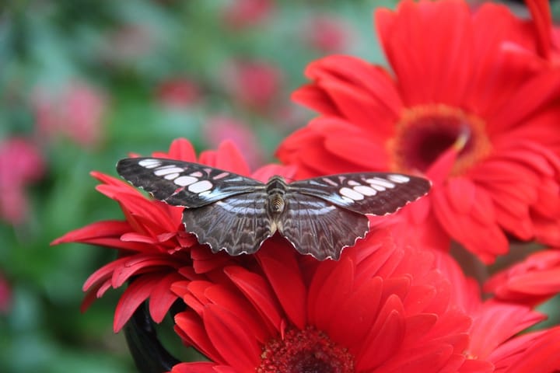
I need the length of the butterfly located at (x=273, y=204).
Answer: roughly 83 millimetres
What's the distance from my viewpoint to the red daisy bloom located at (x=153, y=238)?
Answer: roughly 310 millimetres
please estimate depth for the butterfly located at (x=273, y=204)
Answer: roughly 316 millimetres
